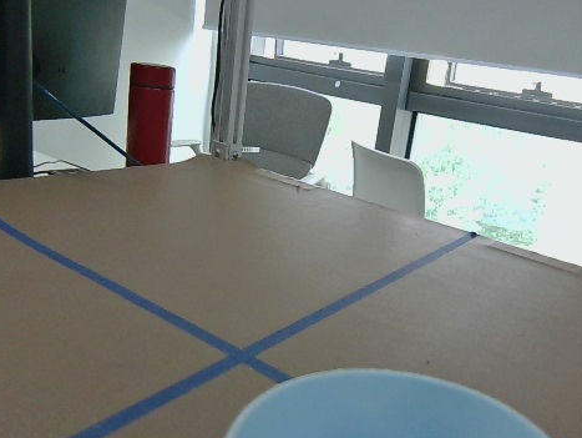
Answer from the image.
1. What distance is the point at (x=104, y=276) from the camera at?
470 mm
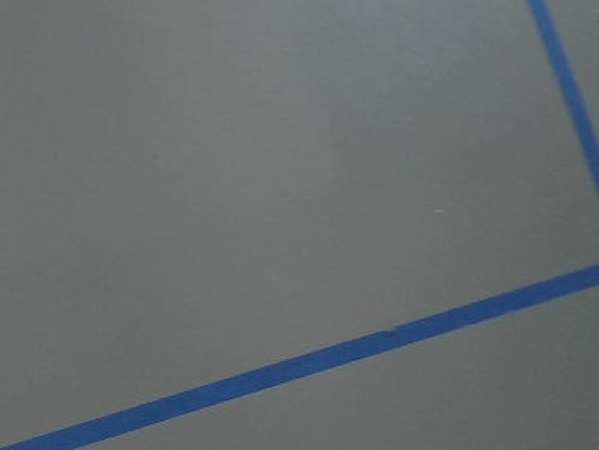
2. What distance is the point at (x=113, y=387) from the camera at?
343 mm
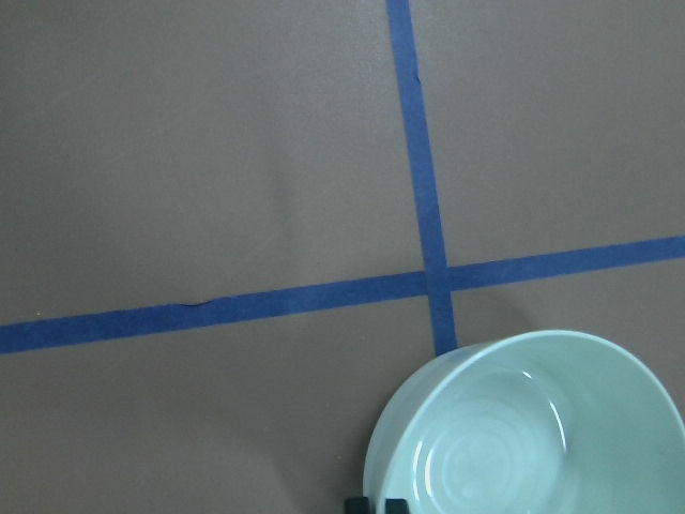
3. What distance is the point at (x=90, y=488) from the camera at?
174 mm
